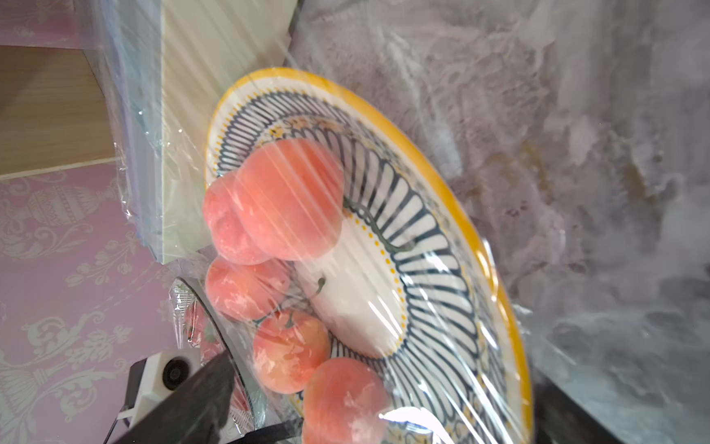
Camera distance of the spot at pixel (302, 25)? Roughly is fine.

The spot at pixel (302, 25) sits about 5 in away.

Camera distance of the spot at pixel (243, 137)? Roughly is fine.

The spot at pixel (243, 137) sits about 6 in away.

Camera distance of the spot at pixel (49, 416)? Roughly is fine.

The spot at pixel (49, 416) sits about 20 in away.

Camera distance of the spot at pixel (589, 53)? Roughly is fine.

The spot at pixel (589, 53) sits about 3 in away.

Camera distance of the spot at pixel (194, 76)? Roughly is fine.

The spot at pixel (194, 76) sits about 5 in away.

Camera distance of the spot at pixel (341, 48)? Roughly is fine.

The spot at pixel (341, 48) sits about 5 in away.

